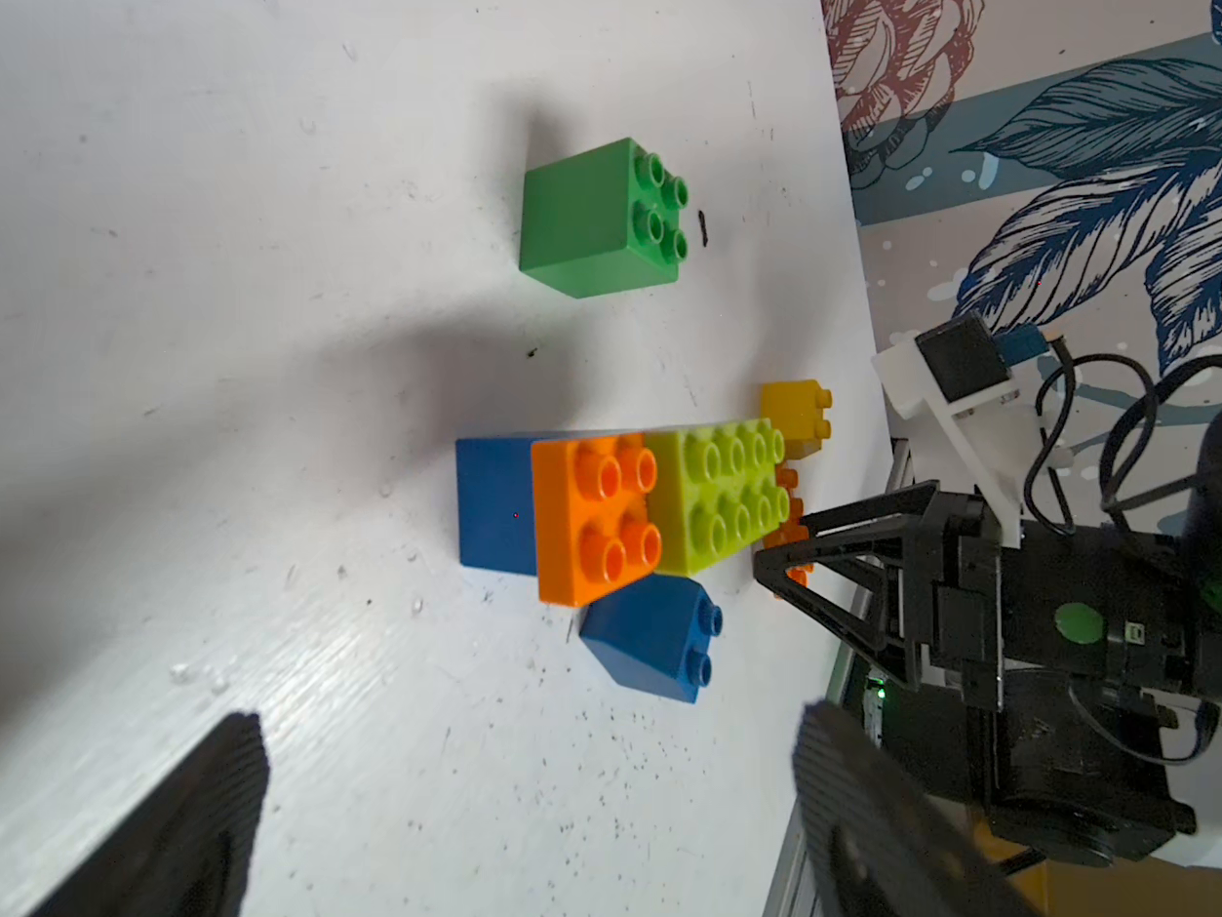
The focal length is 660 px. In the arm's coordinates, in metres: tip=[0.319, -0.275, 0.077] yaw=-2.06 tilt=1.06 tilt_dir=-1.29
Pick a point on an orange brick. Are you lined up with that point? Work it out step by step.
Orange brick: pixel (595, 478)
Going straight down, the gripper lands at: (281, 666)
Offset right in the picture ≈ 0.035 m
Offset up in the picture ≈ 0.034 m
Picture right, in the arm's axes = (cos(yaw), sin(yaw)) = (cos(-2.06), sin(-2.06)) = (-0.470, -0.883)
Picture up, in the arm's axes = (-sin(yaw), cos(yaw)) = (0.883, -0.470)
Move = offset right × picture right + offset up × picture up = 0.035 × (-0.470, -0.883) + 0.034 × (0.883, -0.470) = (0.014, -0.047) m
New position = tip + move = (0.319, -0.275) + (0.014, -0.047) = (0.333, -0.322) m
Length of the move = √(0.014² + (-0.047)²) = 0.049 m
Lined up (within 0.02 m)? 0.049 ≥ 0.02, so no
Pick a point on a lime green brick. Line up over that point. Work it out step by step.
Lime green brick: pixel (718, 502)
Going straight down, the gripper lands at: (281, 666)
Offset right in the picture ≈ 0.083 m
Offset up in the picture ≈ 0.029 m
Picture right, in the arm's axes = (cos(yaw), sin(yaw)) = (cos(-2.06), sin(-2.06)) = (-0.470, -0.883)
Picture up, in the arm's axes = (-sin(yaw), cos(yaw)) = (0.883, -0.470)
Move = offset right × picture right + offset up × picture up = 0.083 × (-0.470, -0.883) + 0.029 × (0.883, -0.470) = (-0.013, -0.087) m
New position = tip + move = (0.319, -0.275) + (-0.013, -0.087) = (0.306, -0.362) m
Length of the move = √((-0.013)² + (-0.087)²) = 0.088 m
Lined up to begin with (within 0.02 m)? 0.088 ≥ 0.02, so no
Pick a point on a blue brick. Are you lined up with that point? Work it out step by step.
Blue brick: pixel (653, 624)
Going straight down, the gripper lands at: (281, 666)
Offset right in the picture ≈ 0.118 m
Offset up in the picture ≈ -0.006 m, after correcting for the viewing angle (in raw pixels, the point is above the landing spot)
Picture right, in the arm's axes = (cos(yaw), sin(yaw)) = (cos(-2.06), sin(-2.06)) = (-0.470, -0.883)
Picture up, in the arm's axes = (-sin(yaw), cos(yaw)) = (0.883, -0.470)
Move = offset right × picture right + offset up × picture up = 0.118 × (-0.470, -0.883) + (-0.006) × (0.883, -0.470) = (-0.061, -0.101) m
New position = tip + move = (0.319, -0.275) + (-0.061, -0.101) = (0.258, -0.376) m
Length of the move = √((-0.061)² + (-0.101)²) = 0.118 m
Lined up (within 0.02 m)? 0.118 ≥ 0.02, so no
